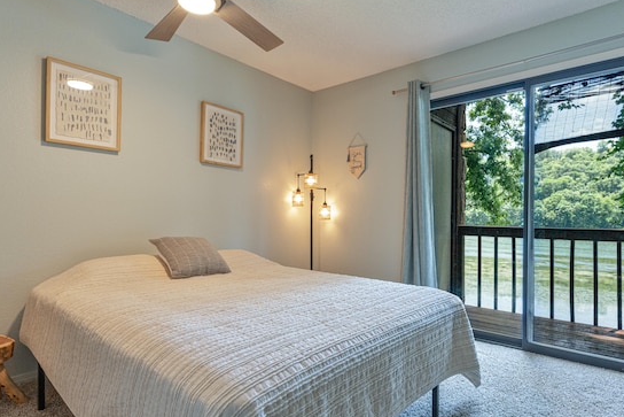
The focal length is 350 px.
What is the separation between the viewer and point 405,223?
3.19 metres

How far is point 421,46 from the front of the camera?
2.98 m

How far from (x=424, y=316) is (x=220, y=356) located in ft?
3.11

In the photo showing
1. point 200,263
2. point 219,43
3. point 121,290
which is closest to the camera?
point 121,290

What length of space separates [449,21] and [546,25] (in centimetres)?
74

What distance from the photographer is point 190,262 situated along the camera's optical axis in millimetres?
2331

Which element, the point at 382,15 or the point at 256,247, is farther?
the point at 256,247

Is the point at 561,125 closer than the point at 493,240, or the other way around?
the point at 561,125

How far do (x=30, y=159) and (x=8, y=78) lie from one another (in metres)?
0.47

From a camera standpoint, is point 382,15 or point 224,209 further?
point 224,209

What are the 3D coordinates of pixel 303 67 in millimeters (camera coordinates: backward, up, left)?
(-3447, 1368, 78)

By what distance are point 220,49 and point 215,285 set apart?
7.00 ft

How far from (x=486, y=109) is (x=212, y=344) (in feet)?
10.0

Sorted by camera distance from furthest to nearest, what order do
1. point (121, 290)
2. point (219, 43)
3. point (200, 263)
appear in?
point (219, 43)
point (200, 263)
point (121, 290)

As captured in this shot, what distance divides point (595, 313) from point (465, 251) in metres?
1.12

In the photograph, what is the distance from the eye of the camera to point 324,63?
3355mm

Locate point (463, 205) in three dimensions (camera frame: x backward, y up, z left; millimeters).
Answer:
(-3340, 32, -1478)

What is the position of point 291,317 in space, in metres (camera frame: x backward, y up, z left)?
(-1.39, -0.43, 0.08)

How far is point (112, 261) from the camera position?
221 centimetres

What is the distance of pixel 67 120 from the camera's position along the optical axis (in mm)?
2336

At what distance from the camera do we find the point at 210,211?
10.2 feet

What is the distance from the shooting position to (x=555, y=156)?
2673 mm

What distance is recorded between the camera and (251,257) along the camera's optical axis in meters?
2.85
